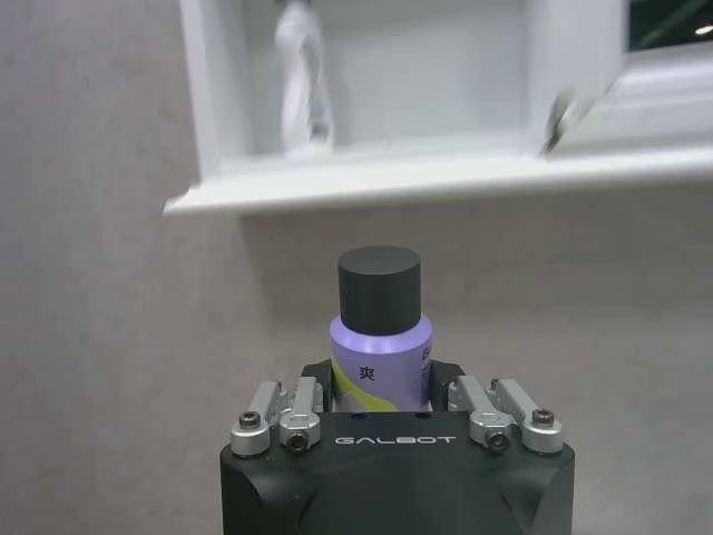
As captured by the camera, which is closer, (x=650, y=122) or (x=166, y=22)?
(x=650, y=122)

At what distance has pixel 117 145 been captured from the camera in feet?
1.789

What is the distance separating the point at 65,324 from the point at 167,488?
274 millimetres

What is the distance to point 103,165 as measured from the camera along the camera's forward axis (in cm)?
55.4

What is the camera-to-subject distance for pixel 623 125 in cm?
33.6

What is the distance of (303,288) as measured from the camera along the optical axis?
0.532m

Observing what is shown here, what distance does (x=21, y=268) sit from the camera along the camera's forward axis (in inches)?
23.69

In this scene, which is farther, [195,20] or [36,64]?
[36,64]

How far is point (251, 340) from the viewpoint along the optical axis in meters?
0.559

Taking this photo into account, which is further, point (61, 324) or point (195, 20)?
point (61, 324)

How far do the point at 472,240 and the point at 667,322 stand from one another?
0.225m

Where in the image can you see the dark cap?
(379, 328)

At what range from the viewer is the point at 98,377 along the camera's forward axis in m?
0.615

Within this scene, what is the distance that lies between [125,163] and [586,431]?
639mm

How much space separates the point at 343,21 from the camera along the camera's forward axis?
452 millimetres

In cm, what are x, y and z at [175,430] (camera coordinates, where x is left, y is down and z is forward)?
(25.2, 22.1, 61.0)

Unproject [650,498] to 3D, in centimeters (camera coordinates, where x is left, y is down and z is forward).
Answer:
(-34.1, 26.4, 50.9)

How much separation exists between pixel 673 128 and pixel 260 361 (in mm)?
485
